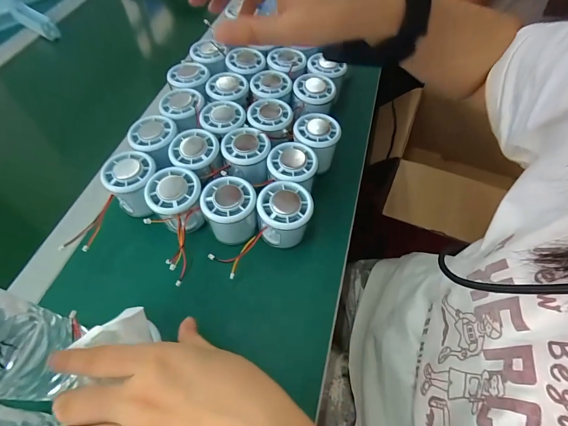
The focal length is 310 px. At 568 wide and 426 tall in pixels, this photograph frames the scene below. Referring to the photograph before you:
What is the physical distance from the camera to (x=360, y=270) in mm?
496

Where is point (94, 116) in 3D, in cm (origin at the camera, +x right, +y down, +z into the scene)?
(-78.7, -40.2, 130.1)

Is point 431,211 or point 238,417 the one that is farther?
point 431,211

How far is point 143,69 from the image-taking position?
1346 millimetres

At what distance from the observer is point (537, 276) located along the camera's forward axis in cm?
21.8

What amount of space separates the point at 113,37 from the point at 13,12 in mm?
618

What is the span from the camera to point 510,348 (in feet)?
0.754

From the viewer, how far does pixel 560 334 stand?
0.644 ft

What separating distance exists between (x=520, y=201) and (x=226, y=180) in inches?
10.85

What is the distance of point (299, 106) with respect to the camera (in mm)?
425

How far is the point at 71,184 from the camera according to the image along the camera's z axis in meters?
1.469

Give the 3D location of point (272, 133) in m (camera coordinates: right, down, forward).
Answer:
(-0.014, -0.098, 0.387)

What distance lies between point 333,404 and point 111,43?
4.444 feet

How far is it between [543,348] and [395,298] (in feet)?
0.727

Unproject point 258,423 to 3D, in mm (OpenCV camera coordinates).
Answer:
(-14, 119, 176)

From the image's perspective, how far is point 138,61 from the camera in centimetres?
129.9

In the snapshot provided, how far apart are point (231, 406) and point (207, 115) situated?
326 millimetres

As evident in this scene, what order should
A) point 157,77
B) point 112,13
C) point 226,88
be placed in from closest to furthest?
point 226,88
point 112,13
point 157,77

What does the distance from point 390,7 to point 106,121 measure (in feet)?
4.637

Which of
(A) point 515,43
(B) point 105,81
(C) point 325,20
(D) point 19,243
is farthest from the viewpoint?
(D) point 19,243

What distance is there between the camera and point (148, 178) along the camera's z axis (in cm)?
34.2

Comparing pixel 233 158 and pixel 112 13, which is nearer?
pixel 233 158

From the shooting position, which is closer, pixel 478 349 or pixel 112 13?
pixel 478 349
